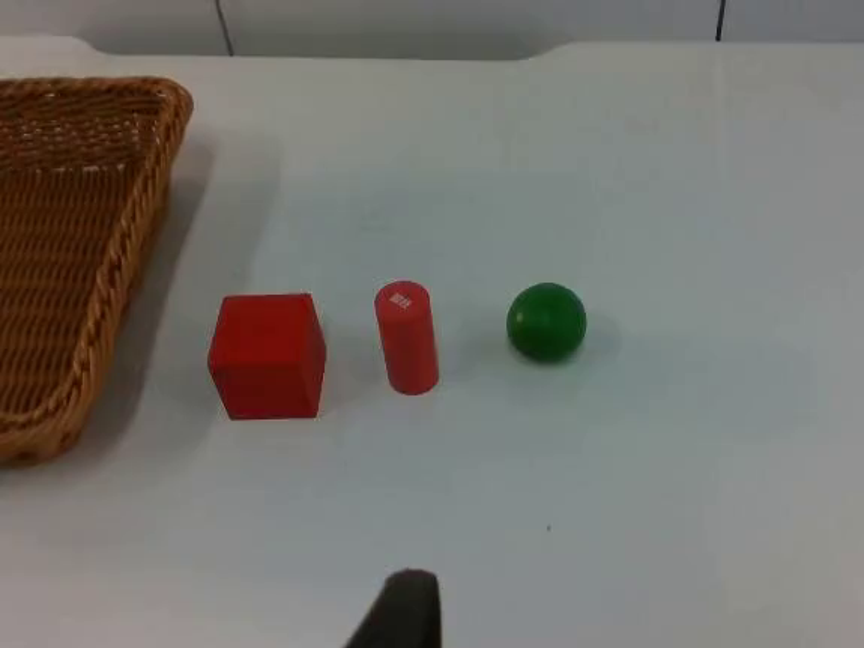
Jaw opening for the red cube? 2.6 inches
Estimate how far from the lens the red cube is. The red cube sits about 18.5 inches away.
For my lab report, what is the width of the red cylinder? That'd be about 1.1 inches.
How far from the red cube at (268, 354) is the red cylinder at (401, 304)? 2.9 inches or so.
